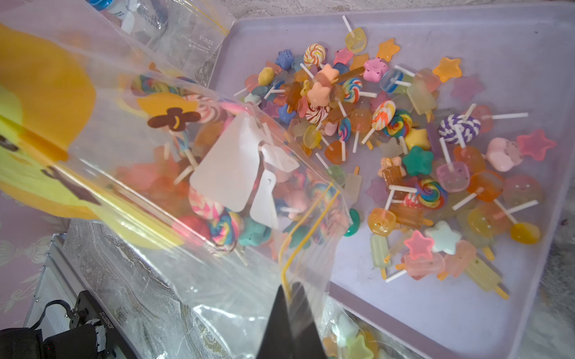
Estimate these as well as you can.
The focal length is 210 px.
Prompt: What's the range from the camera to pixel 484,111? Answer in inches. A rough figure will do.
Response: 7in

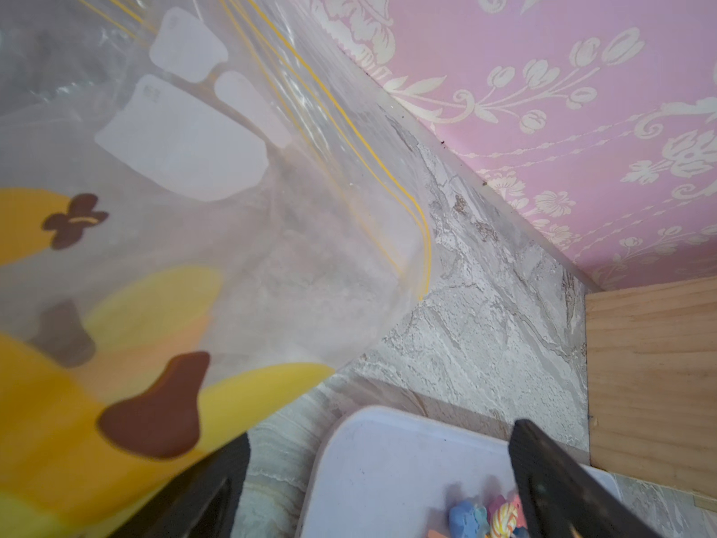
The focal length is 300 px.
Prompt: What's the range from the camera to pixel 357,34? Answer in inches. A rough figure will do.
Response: 10in

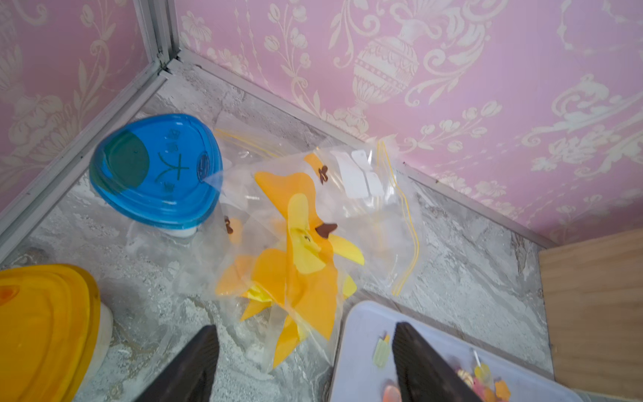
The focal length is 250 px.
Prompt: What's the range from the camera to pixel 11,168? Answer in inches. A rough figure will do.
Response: 10in

